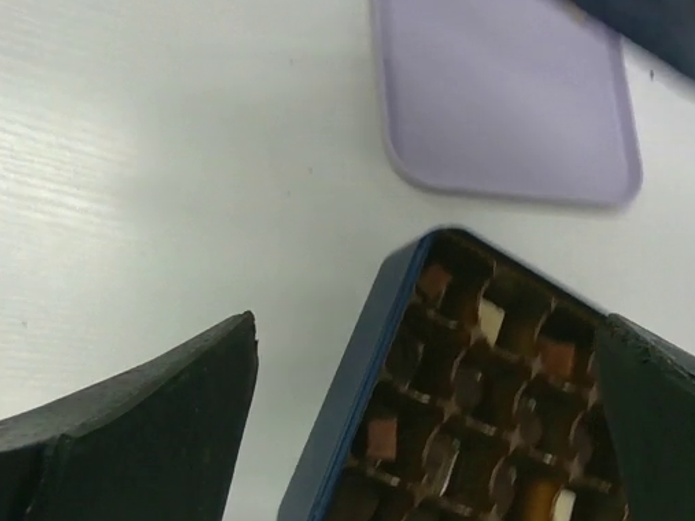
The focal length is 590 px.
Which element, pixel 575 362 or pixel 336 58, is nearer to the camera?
pixel 575 362

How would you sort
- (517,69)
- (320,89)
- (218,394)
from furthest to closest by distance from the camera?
1. (517,69)
2. (320,89)
3. (218,394)

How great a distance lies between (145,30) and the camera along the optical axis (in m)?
0.340

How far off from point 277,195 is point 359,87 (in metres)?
0.094

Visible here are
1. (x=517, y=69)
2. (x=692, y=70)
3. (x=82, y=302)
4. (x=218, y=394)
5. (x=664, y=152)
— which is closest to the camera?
(x=218, y=394)

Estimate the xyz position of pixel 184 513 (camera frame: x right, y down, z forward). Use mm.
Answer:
(-28, 45, 110)

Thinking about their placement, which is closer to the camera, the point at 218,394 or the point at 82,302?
the point at 218,394

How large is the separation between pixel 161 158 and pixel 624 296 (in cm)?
32.7

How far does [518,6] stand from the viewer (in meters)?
0.444

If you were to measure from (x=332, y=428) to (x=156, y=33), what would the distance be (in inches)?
9.19

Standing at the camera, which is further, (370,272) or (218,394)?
(370,272)

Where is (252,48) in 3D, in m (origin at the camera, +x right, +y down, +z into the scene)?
(-0.054, -0.125, 0.360)

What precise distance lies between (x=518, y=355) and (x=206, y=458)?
244 mm

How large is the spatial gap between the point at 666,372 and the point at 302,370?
0.246 m

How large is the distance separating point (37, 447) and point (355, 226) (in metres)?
0.287

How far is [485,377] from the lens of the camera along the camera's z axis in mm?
334

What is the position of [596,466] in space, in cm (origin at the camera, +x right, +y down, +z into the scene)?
(14.9, 12.4, 33.7)

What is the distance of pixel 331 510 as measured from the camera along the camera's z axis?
0.288 m

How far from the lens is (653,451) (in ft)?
0.340

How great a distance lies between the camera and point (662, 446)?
99mm

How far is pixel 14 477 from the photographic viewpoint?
0.068m

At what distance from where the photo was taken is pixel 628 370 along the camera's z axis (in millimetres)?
117

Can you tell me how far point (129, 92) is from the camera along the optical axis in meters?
0.329
